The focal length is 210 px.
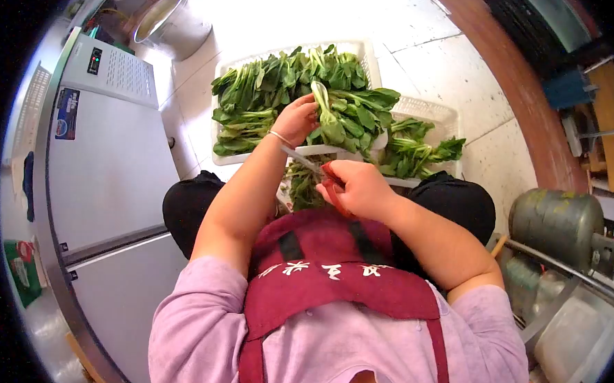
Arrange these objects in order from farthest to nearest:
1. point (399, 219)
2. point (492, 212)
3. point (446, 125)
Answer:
point (446, 125)
point (492, 212)
point (399, 219)

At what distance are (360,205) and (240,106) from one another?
1.370 ft

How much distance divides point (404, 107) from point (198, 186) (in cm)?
73.8

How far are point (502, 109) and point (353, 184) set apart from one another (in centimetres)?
110.6

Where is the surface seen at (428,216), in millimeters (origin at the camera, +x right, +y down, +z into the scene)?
(175, 35, 270)

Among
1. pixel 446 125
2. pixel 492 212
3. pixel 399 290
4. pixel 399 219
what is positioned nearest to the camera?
pixel 399 290

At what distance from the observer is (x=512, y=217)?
2.127 feet

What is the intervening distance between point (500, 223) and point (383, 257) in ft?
2.714

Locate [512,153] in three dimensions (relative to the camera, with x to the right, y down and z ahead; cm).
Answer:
(101.5, -21.7, 67.4)

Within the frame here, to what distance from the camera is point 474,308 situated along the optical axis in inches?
6.99

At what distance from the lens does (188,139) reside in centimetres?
93.3

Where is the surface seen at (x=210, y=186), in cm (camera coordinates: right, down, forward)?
(-24.8, -1.6, 50.5)

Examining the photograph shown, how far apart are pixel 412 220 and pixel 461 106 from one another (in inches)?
32.50

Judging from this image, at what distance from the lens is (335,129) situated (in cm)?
36.8

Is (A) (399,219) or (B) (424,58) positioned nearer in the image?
(A) (399,219)

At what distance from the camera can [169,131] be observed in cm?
94.5

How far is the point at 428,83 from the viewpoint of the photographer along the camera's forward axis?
75.2 centimetres

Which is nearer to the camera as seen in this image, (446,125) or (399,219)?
(399,219)

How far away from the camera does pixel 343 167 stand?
293 millimetres

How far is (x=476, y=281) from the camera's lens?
0.723 ft

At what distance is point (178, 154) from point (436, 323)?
1176 mm

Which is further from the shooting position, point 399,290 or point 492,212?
point 492,212

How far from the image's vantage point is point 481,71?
692mm
